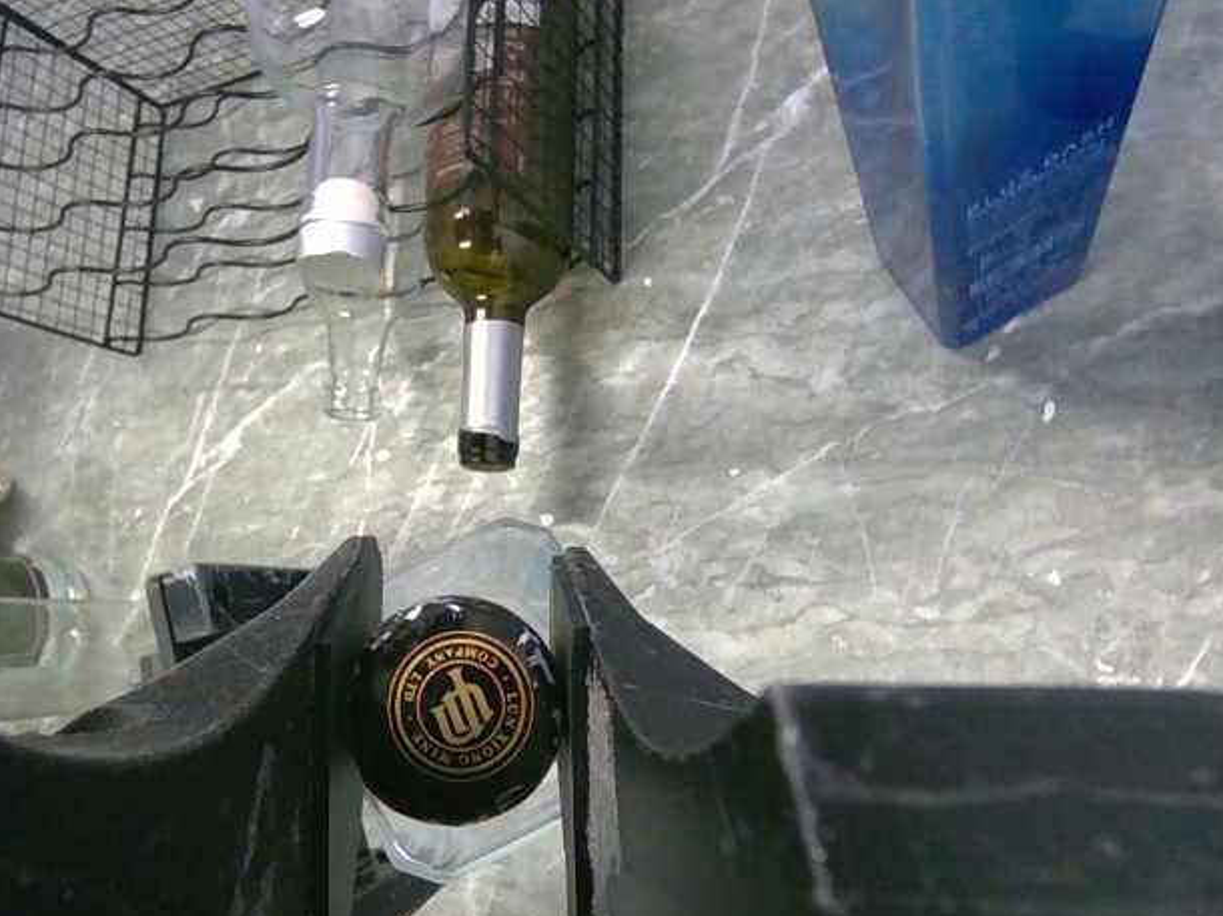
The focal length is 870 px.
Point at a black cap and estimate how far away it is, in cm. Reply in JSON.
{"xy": [452, 726], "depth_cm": 10.8}
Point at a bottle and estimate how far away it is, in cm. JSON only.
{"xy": [494, 231], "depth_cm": 40.8}
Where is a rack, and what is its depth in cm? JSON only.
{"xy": [117, 189], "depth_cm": 66.6}
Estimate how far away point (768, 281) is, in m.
0.414
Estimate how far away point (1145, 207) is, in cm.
34.6
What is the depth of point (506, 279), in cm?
41.2
